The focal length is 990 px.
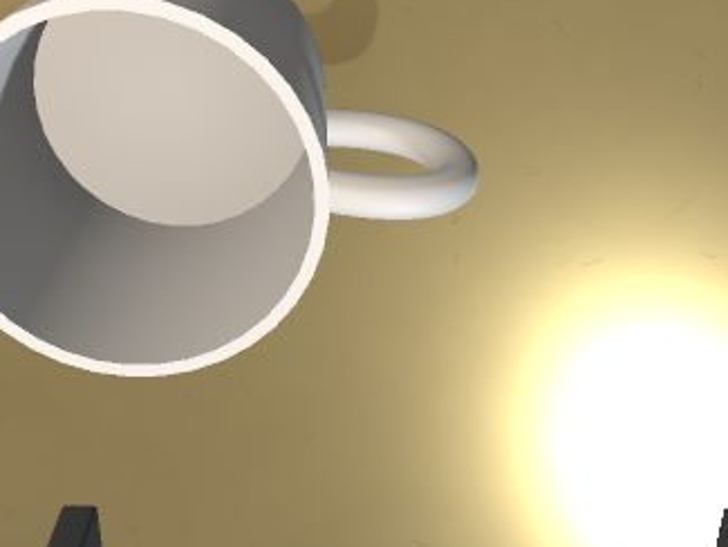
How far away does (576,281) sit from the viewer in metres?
0.306

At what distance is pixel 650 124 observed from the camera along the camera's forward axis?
285 millimetres

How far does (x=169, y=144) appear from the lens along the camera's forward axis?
0.277 meters

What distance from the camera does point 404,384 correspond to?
1.048 feet

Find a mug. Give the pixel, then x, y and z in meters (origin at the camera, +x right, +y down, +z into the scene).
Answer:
(155, 162), at (-0.059, -0.031, 0.280)

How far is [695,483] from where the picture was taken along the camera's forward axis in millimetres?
342

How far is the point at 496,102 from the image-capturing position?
28.1 centimetres
